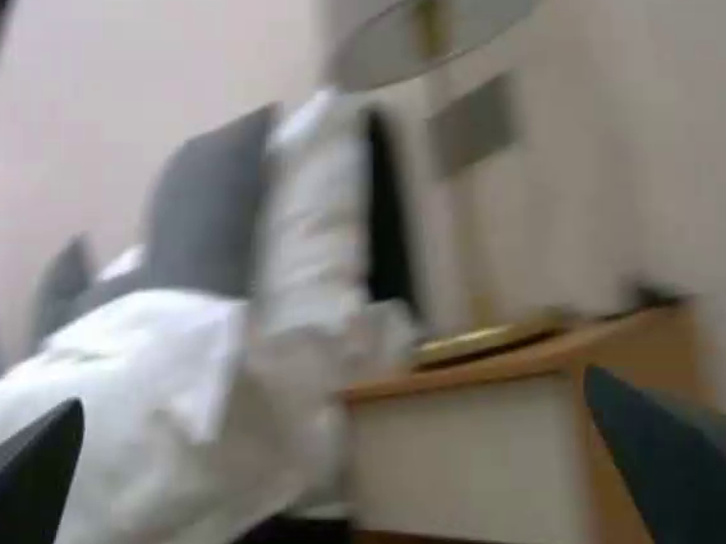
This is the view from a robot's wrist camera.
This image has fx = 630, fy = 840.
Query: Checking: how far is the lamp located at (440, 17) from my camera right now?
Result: 912 mm.
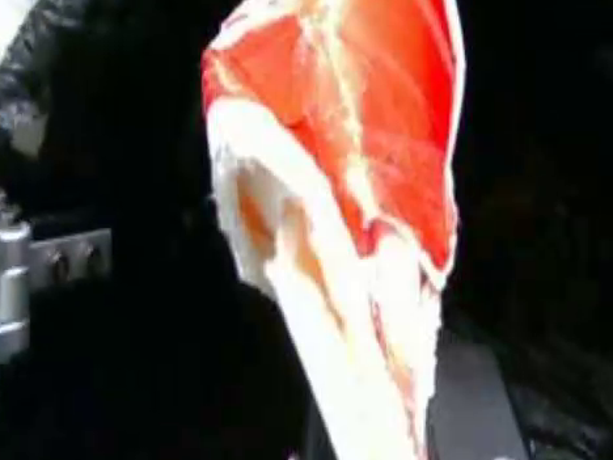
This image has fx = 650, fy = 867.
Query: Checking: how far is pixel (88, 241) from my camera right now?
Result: 190 mm.
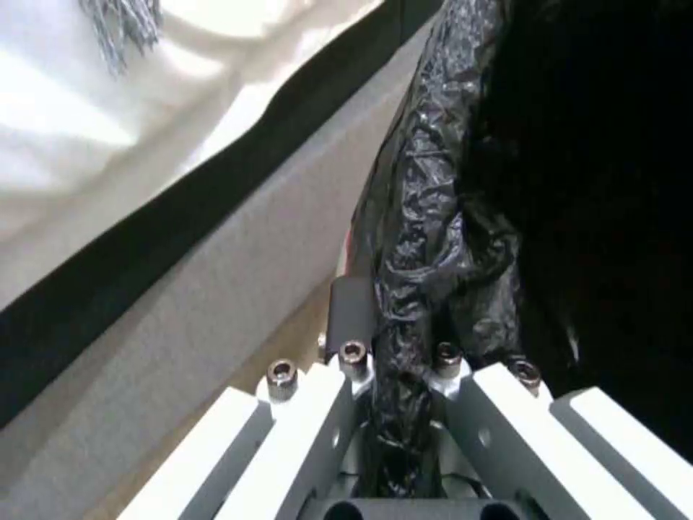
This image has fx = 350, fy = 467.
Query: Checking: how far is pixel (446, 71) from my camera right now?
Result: 112 mm.
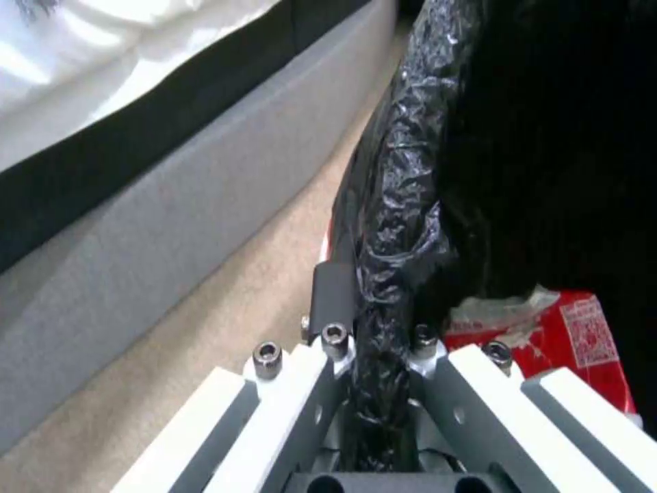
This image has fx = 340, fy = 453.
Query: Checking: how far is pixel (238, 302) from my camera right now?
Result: 530 mm.
